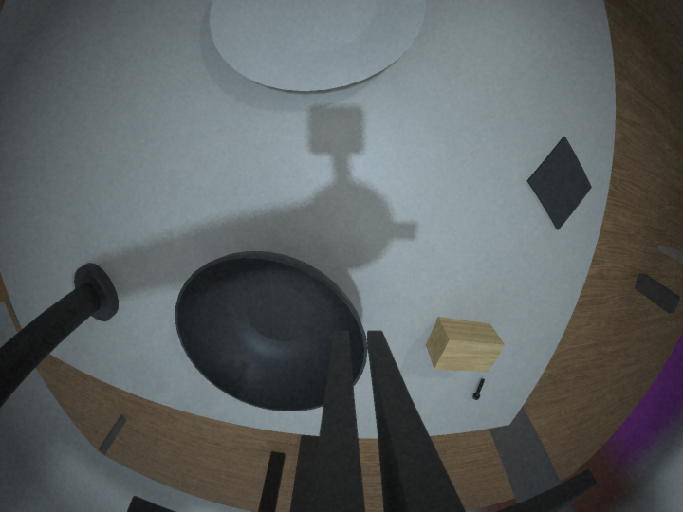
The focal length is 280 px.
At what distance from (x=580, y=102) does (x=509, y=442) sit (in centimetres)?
216.3

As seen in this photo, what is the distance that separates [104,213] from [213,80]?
0.716 feet

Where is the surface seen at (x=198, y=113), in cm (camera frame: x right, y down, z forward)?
(-14.0, -14.0, 22.0)

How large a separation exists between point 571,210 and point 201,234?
0.416 meters

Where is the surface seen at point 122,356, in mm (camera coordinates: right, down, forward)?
(-375, 172, 347)

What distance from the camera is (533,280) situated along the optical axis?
0.275m

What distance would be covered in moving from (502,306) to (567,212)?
0.454ft

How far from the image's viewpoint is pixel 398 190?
0.245 metres

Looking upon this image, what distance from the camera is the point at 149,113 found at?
217 millimetres

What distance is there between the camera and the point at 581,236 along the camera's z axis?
25.3 centimetres

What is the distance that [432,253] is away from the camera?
0.876 ft

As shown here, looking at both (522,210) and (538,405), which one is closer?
(522,210)

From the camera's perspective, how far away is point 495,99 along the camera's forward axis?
0.208 metres

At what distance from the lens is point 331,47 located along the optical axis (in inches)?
7.68

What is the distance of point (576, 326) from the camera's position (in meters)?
1.350

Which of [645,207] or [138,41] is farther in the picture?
[645,207]

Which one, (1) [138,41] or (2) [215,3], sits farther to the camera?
(1) [138,41]
